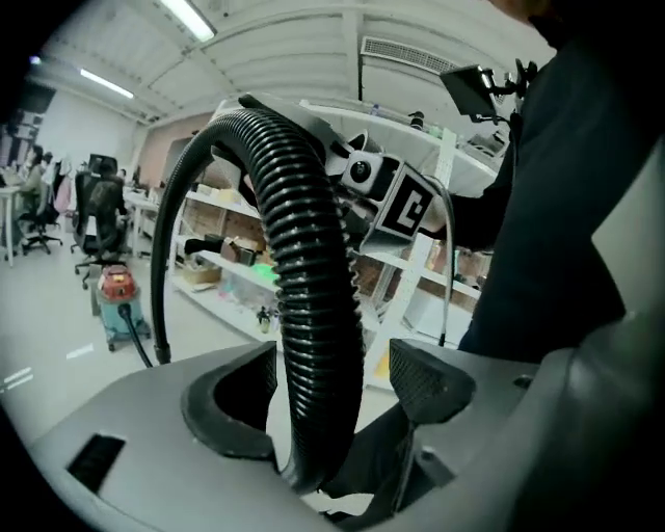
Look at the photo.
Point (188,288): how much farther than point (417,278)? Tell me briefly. Just about 30.1 centimeters.
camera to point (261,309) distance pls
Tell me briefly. Its depth is about 119.4 centimeters.
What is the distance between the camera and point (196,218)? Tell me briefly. It's roughly 178.9 centimeters from the lens.
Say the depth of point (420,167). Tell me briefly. I'd say 114.8 centimeters.
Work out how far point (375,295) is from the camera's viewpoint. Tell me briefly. Around 151.1 centimeters.
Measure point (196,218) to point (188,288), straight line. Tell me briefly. It's about 123.4 centimeters.
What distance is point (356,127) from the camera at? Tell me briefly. The depth is 92.8 centimeters.
